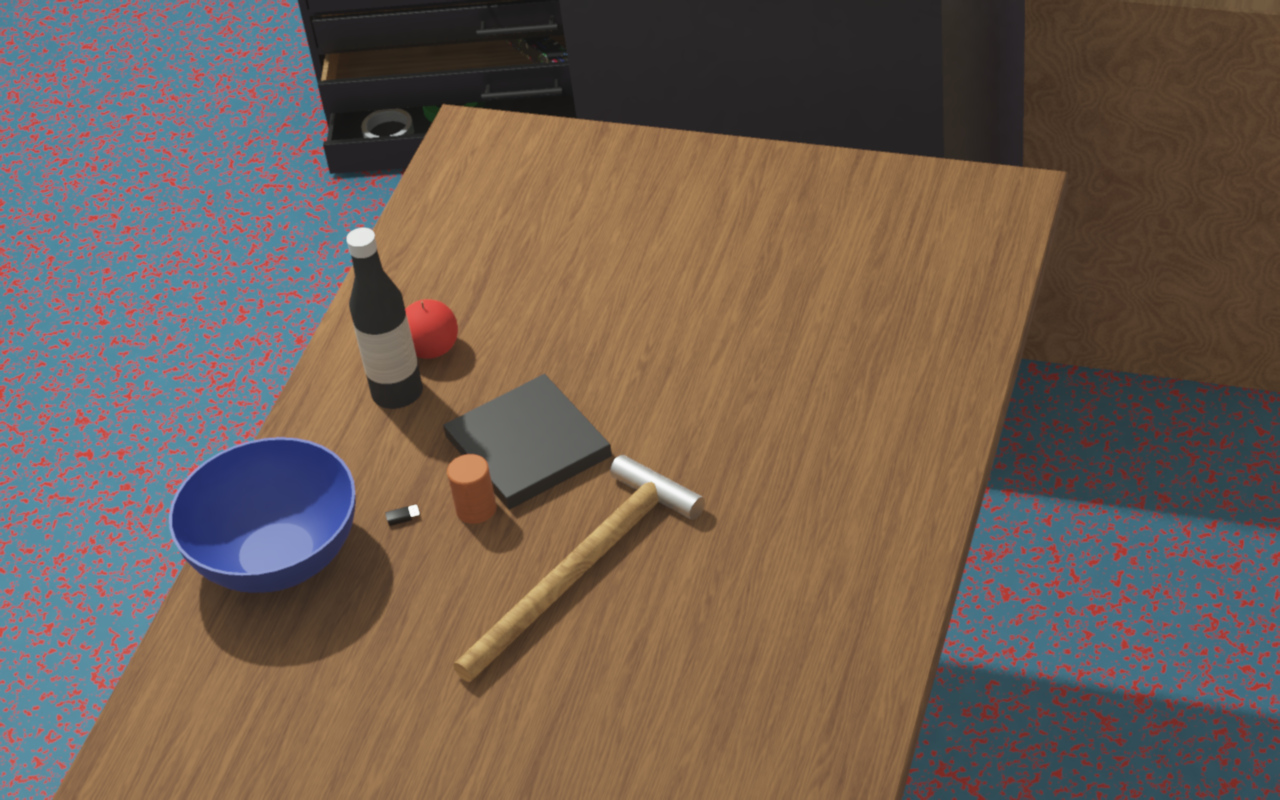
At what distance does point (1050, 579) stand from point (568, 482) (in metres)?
1.166

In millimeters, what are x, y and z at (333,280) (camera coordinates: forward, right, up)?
(4214, -533, 208)

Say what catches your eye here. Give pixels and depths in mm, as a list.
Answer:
- bottle (381, 327): 2661 mm
- hammer (582, 558): 2524 mm

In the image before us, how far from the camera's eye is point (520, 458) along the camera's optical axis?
8.670 feet

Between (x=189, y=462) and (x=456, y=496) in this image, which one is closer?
(x=456, y=496)

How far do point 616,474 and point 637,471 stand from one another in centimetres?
2.7

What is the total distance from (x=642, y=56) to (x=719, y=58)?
0.363 ft

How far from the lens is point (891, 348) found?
8.979 ft

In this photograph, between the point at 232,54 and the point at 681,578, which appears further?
the point at 232,54

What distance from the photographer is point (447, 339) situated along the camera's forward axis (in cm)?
277.0

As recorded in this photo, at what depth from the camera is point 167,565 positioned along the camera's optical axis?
3.766 meters

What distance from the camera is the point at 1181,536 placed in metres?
3.601

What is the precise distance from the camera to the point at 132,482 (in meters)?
3.906

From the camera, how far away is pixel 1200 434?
12.286 ft

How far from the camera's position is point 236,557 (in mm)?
2600

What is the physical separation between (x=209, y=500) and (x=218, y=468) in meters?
0.036

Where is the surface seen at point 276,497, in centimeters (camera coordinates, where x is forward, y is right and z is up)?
(264.2, -39.6, -10.6)

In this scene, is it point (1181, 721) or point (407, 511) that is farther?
point (1181, 721)
